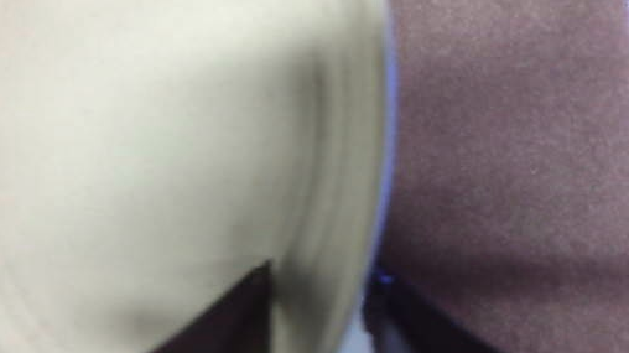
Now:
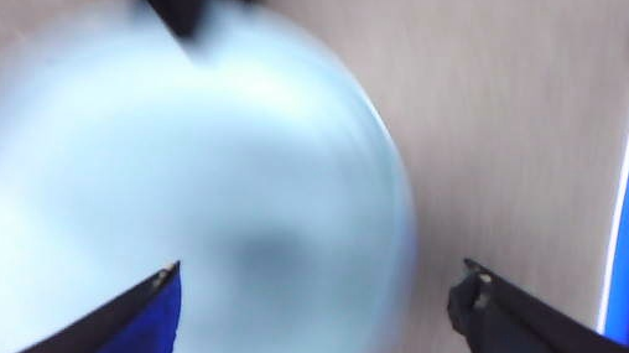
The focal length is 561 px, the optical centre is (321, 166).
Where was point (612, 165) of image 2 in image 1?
[615, 73]
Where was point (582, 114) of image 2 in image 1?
[552, 16]
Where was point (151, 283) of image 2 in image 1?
on the gripper
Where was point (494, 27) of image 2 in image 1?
out of view
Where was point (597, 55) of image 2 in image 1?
out of view
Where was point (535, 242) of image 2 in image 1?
[548, 211]
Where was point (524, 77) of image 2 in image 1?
out of view
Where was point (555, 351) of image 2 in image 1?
on the gripper
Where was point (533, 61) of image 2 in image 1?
out of view
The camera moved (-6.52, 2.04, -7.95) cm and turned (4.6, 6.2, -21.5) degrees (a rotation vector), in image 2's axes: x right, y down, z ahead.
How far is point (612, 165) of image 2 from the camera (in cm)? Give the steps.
In image 1: (615, 73)
Lens distortion: small
Corrected for the turn = (615, 73) rotated by (-4.6, -6.2, 21.5) degrees = (547, 218)
Shift in x = 547 − 612 = -65 px
Pixels from centre = 547 − 321 = 226 px
Depth = (focal length × move right − pixels from centre × move ahead) / shift = (561 × (-6.52) − 226 × (-7.95)) / (-65) = (-3657.72 − (-1796.7)) / (-65) = -1861.02 / (-65) = 28.6 cm
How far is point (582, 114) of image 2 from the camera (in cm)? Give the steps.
In image 1: (552, 16)
Lens distortion: small
Corrected for the turn = (552, 16) rotated by (-4.6, -6.2, 21.5) degrees = (511, 146)
Shift in x = 511 − 582 = -71 px
Pixels from centre = 511 − 321 = 190 px
Depth = (focal length × move right − pixels from centre × move ahead) / shift = (561 × (-6.52) − 190 × (-7.95)) / (-71) = (-3657.72 − (-1510.5)) / (-71) = -2147.22 / (-71) = 30.2 cm
